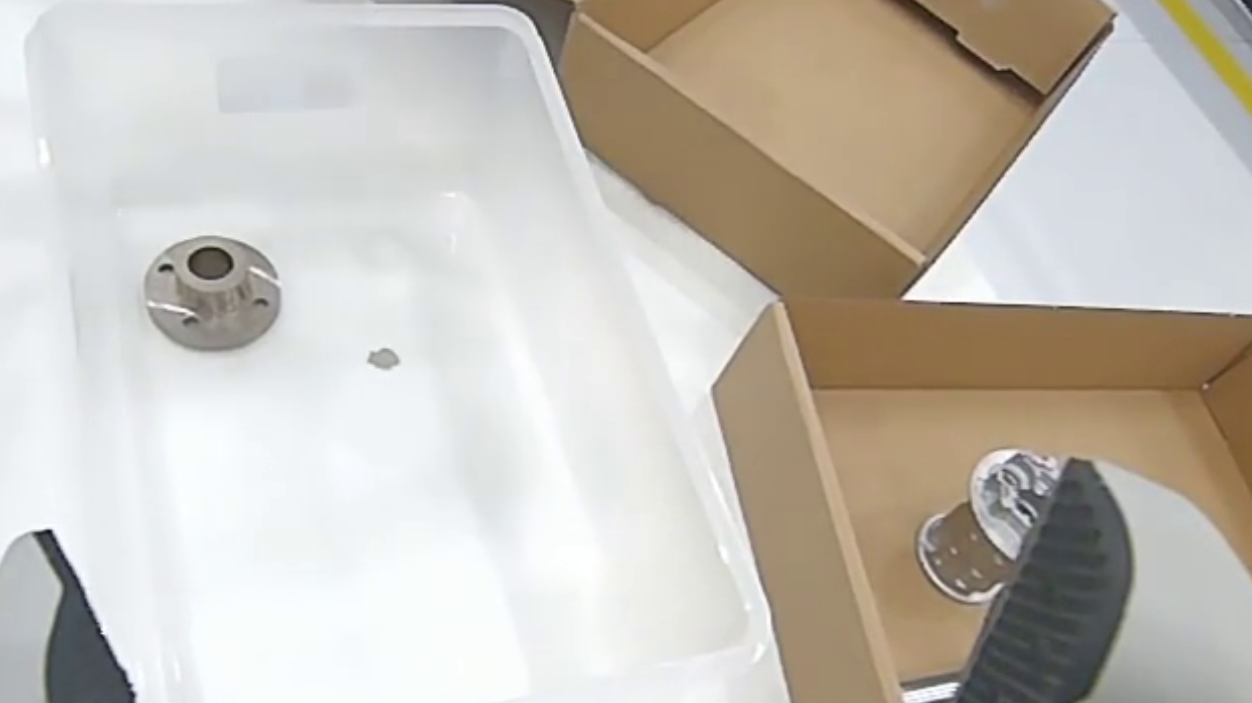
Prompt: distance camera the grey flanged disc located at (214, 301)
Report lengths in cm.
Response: around 38.9 centimeters

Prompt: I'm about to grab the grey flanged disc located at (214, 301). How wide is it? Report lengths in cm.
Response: around 5.3 centimeters

